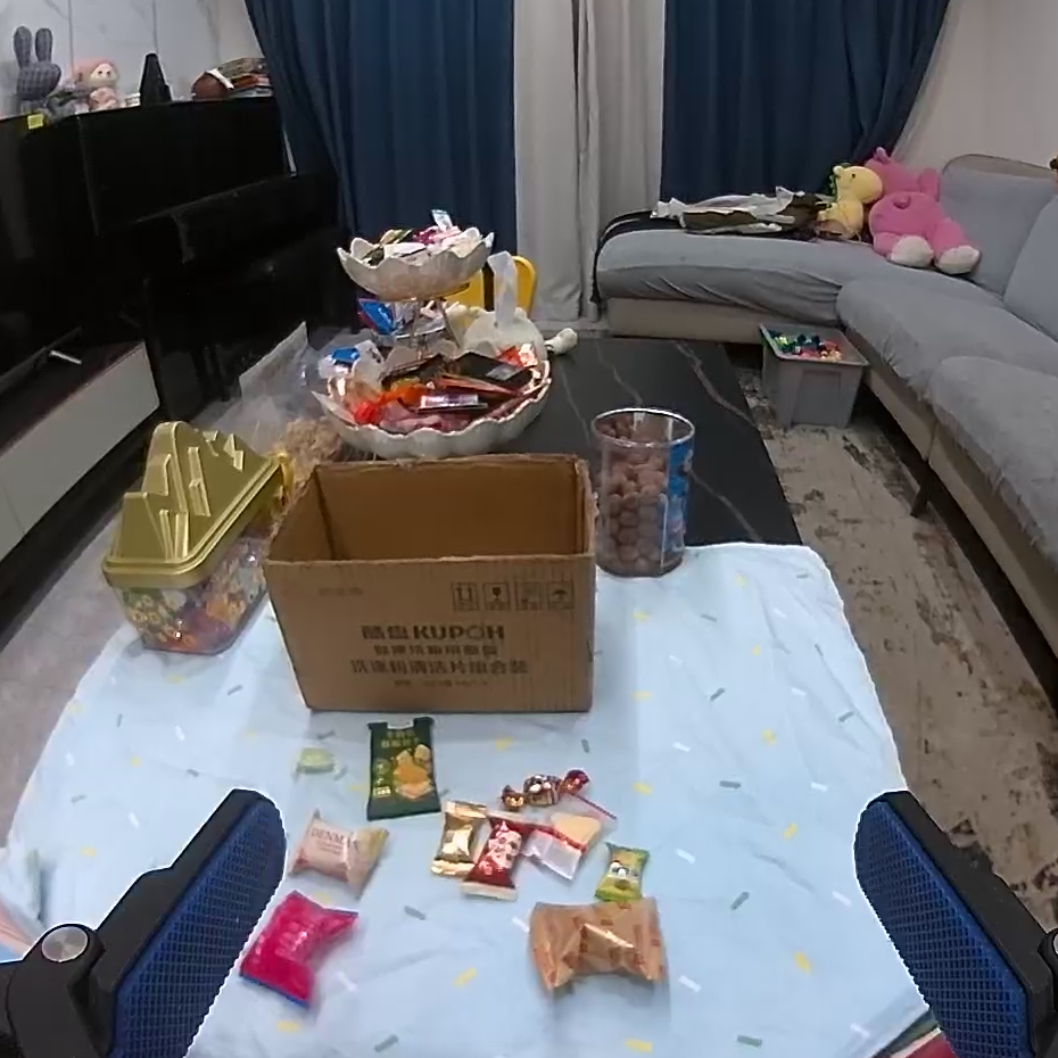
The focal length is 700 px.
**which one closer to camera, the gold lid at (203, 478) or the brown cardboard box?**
brown cardboard box

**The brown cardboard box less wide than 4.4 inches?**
No.

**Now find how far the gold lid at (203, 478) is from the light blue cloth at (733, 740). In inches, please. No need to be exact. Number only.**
20

